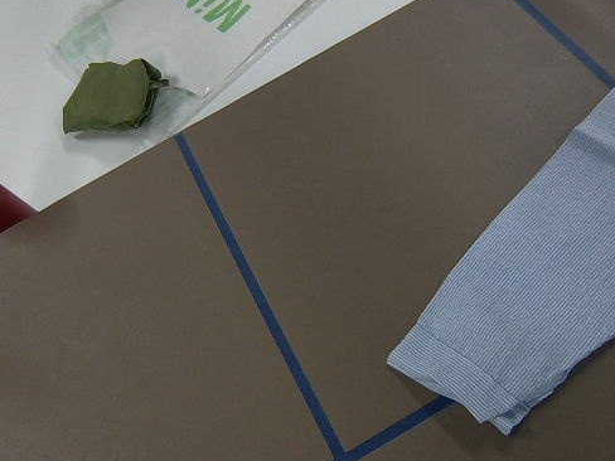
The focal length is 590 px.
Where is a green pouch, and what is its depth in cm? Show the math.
Position in the image: (114, 95)
Edges: (70, 98), (157, 92)
Size in pixels = sqrt((157 - 70)**2 + (98 - 92)**2) = 87 px
True size ~ 12.7 cm
Distance from the camera = focal length * true size / size in pixels = 590 * 12.7 / 87 = 86.1 cm
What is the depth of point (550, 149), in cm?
56.0
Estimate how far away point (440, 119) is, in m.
0.597
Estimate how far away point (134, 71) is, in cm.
79.3
